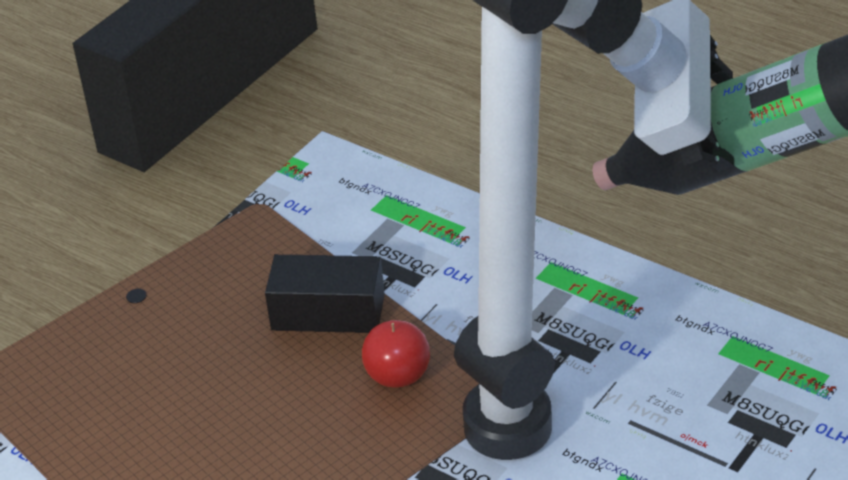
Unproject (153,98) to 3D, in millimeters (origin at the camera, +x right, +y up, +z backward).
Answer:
(-491, 257, -3471)

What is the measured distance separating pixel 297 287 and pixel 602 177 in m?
0.329

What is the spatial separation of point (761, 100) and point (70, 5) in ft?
8.078

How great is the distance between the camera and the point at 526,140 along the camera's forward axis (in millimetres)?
1608

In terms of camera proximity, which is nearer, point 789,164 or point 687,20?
point 687,20

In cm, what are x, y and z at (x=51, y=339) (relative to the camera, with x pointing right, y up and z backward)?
(-38.8, -10.4, -199.3)

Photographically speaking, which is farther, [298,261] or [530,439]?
[298,261]

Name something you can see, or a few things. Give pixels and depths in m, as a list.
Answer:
- coin (136, 295): 2.033 m

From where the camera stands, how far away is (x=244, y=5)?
3.602 meters

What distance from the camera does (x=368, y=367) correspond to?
6.175 feet

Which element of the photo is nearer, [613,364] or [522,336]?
[522,336]

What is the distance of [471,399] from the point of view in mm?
1839

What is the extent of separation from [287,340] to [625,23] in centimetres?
52.5

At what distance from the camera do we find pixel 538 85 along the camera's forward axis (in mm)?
1587

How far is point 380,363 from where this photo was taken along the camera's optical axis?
1.870 metres

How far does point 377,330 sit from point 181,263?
29.1 cm

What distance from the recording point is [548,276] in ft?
6.621

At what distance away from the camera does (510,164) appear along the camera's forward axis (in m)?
1.618
